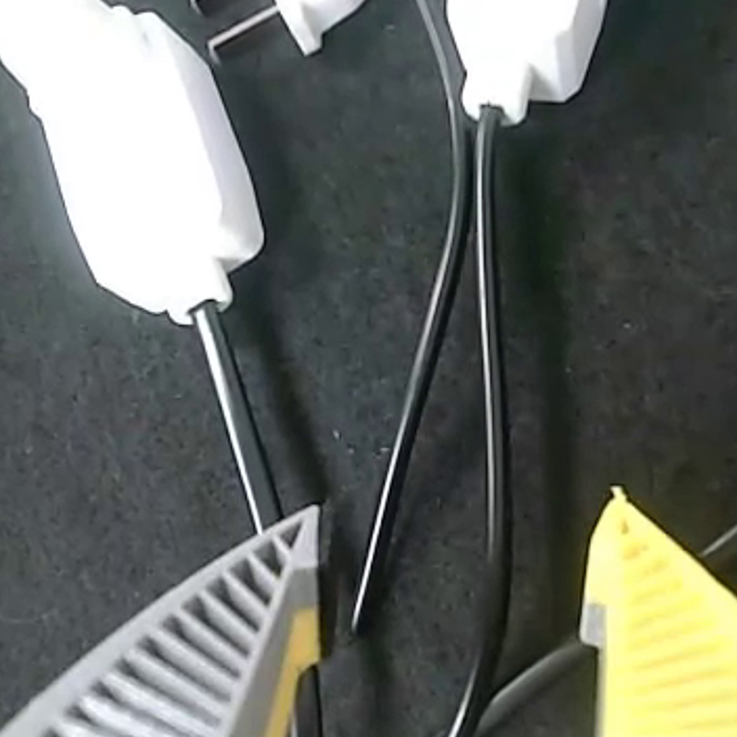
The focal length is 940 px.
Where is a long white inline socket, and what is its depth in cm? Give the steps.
Pixel: (137, 149)
Edge pixels: (41, 123), (184, 41)
Span in the image = sqrt((184 - 41)^2 + (123 - 41)^2) = 165 px
Physical span ≈ 3.0 cm
Distance = focal length * physical span / span in the image = 940 * 3.0 / 165 = 17.1 cm
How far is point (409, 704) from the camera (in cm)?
15.2
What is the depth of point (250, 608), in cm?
10.8
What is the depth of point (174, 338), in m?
0.184
